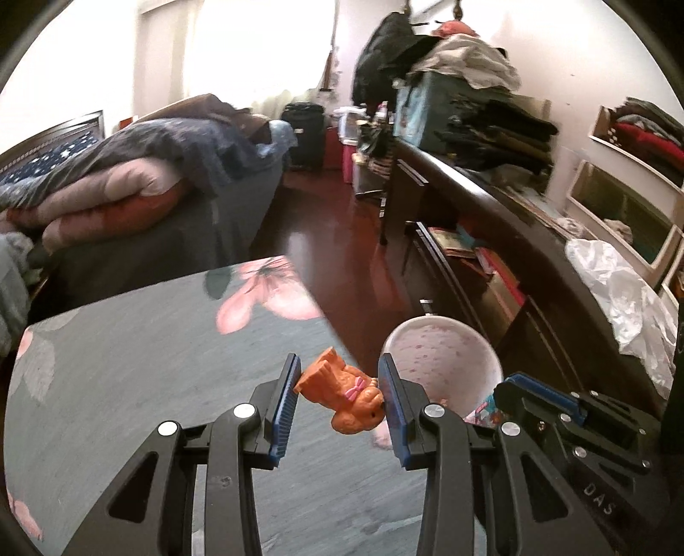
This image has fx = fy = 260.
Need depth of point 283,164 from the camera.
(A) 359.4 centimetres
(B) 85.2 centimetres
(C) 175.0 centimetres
(C) 175.0 centimetres
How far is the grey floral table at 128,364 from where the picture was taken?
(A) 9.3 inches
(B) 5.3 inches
(A) 9.3 inches
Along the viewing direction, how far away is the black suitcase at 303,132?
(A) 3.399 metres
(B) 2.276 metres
(B) 2.276 metres
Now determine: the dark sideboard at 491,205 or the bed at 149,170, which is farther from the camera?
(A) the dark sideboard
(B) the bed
(A) the dark sideboard
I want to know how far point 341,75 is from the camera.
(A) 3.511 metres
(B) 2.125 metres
(B) 2.125 metres
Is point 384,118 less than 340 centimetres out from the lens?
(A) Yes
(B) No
(A) Yes
